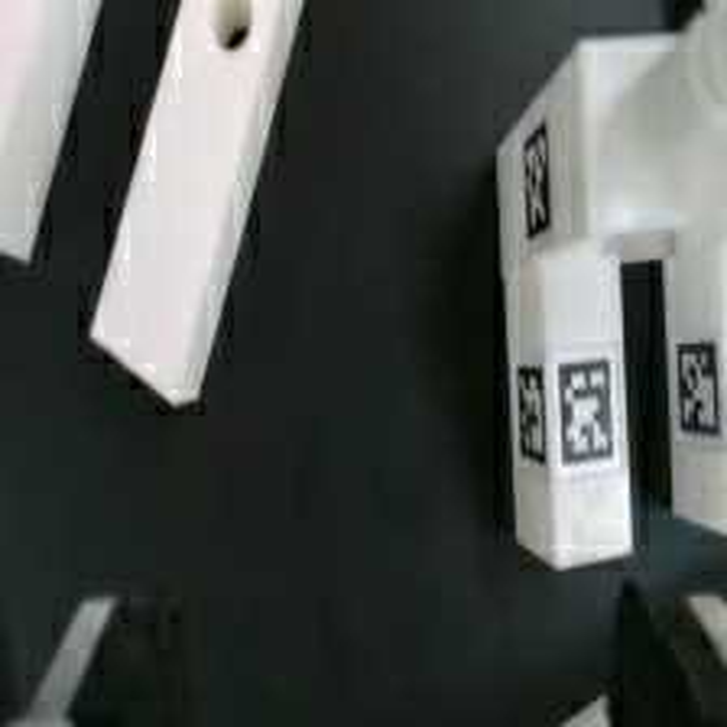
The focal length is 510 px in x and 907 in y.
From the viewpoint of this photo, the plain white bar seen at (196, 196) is 17.0 cm away.
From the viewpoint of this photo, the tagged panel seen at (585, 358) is 18.0 cm away.
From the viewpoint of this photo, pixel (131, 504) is 20.0 cm away.
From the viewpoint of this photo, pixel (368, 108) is 20.4 cm away.
